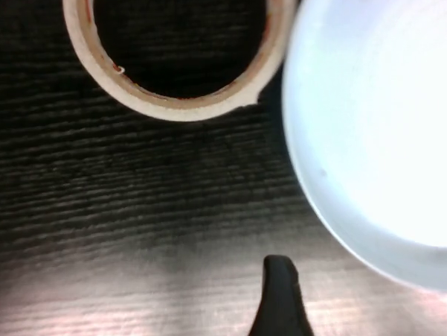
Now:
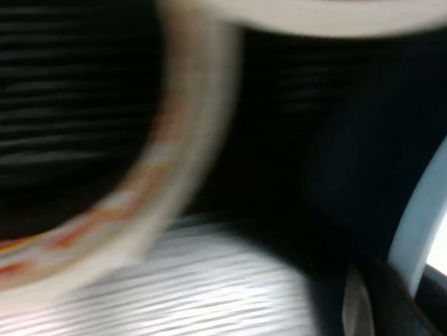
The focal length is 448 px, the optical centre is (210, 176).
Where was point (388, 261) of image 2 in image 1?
on the gripper
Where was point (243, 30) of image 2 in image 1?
out of view
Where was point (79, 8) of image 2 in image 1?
out of view
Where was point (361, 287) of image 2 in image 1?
on the gripper
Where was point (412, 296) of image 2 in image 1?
on the gripper
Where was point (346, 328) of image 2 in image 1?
on the gripper
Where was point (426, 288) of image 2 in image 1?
on the gripper
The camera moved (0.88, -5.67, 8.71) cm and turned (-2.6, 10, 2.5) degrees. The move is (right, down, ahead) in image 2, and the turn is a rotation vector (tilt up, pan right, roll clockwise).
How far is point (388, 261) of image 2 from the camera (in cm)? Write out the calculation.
Same point in image 1: it moves with the camera, so can't triangulate
Depth by eye ≈ 10.5 cm
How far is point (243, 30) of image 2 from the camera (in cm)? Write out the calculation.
Same point in image 1: out of view, so can't triangulate
Depth by eye ≈ 10.4 cm
